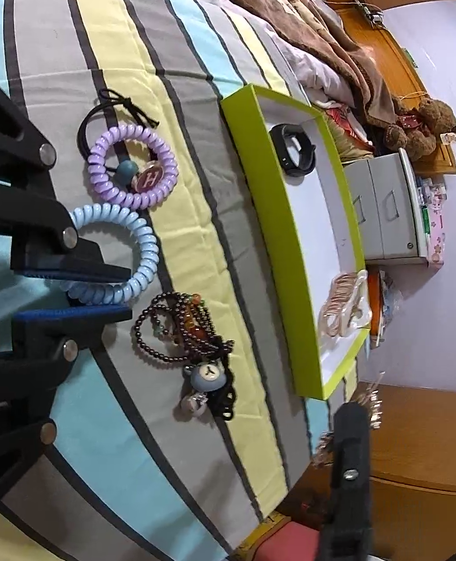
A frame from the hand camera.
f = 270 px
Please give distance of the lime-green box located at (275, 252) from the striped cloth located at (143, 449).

about 16.8 centimeters

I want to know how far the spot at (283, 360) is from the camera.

about 23.0 centimeters

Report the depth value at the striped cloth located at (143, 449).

about 13.3 centimeters

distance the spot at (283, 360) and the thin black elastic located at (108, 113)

about 23.1 centimeters

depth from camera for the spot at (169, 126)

about 15.5 centimeters

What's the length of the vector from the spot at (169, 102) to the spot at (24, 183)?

about 13.9 centimeters

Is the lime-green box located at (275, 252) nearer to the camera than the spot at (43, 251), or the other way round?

the spot at (43, 251)

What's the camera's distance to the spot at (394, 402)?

about 94.4 centimeters

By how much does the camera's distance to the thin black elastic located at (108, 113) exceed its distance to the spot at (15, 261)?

about 6.8 centimeters

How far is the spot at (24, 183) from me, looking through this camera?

about 5.6 centimeters

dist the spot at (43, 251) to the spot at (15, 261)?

about 0.9 centimeters

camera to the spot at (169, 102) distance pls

about 15.5 centimeters

